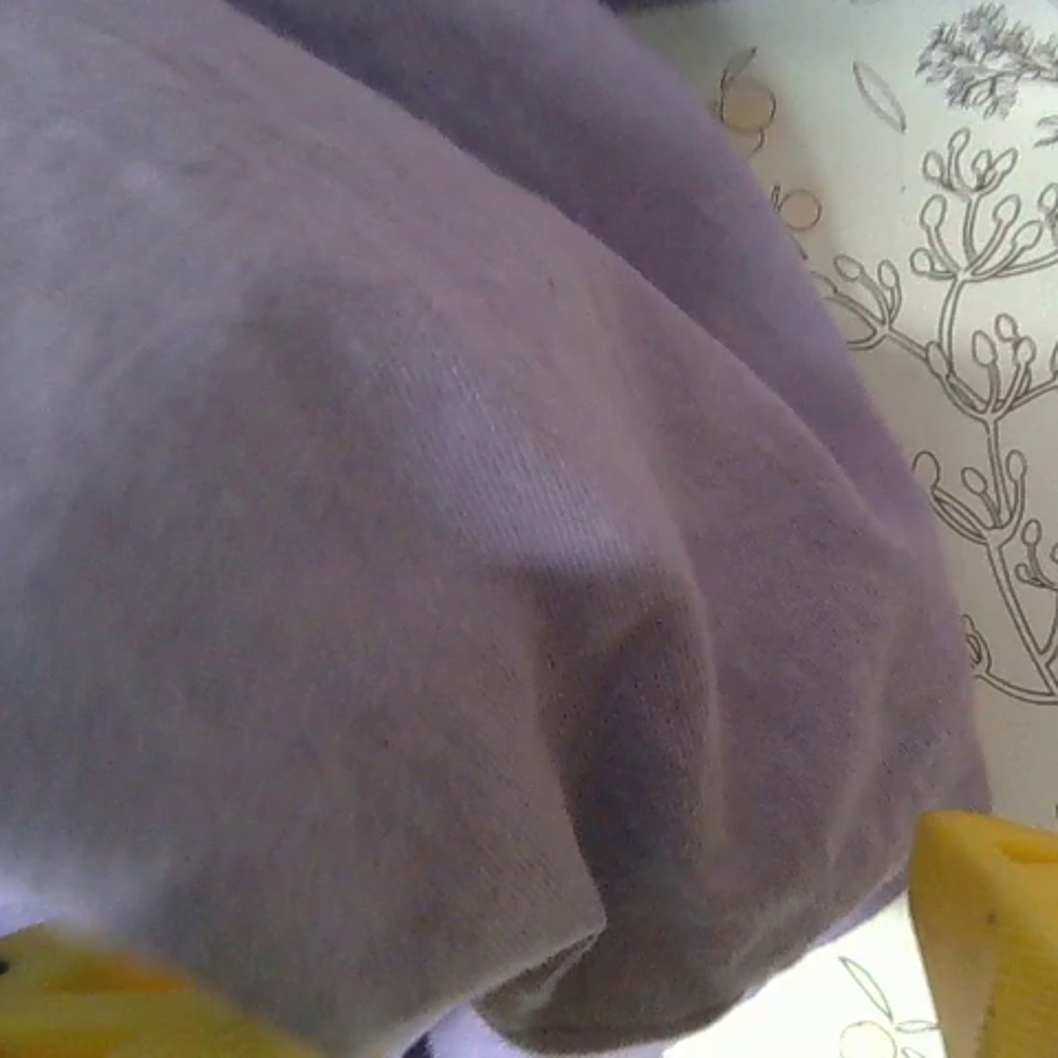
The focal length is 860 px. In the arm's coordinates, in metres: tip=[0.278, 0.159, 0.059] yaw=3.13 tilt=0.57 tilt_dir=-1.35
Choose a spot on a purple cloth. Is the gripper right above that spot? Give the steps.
Purple cloth: pixel (450, 622)
Spot straight below the gripper: (661, 856)
Offset right in the picture ≈ -0.012 m
Offset up in the picture ≈ 0.025 m
Picture right, in the arm's axes = (cos(yaw), sin(yaw)) = (cos(3.13), sin(3.13)) = (-1.000, 0.012)
Picture up, in the arm's axes = (-sin(yaw), cos(yaw)) = (-0.012, -1.000)
Move = offset right × picture right + offset up × picture up = -0.012 × (-1.000, 0.012) + 0.025 × (-0.012, -1.000) = (0.012, -0.025) m
New position = tip + move = (0.278, 0.159) + (0.012, -0.025) = (0.290, 0.134) m
Distance to move = √(0.012² + (-0.025)²) = 0.028 m
Lined up (within 0.02 m)? 0.028 ≥ 0.02, so no
